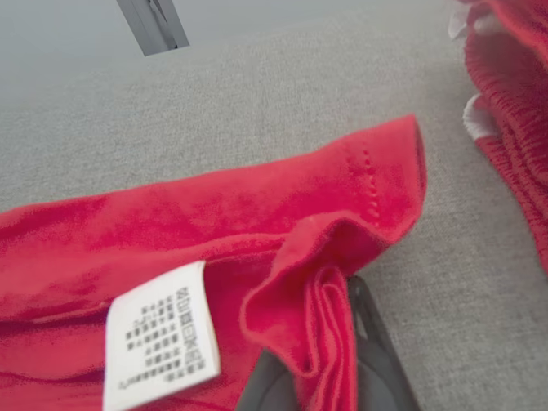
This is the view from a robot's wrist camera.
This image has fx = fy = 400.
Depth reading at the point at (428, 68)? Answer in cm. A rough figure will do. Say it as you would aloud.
Twenty-two centimetres.
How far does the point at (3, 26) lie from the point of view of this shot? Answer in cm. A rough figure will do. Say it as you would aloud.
Sixty-two centimetres.
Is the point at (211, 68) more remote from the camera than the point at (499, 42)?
Yes.
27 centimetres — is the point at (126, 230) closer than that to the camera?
Yes.
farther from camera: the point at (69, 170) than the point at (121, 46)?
No.
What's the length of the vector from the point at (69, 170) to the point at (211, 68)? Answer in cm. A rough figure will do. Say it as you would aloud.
Twelve centimetres.
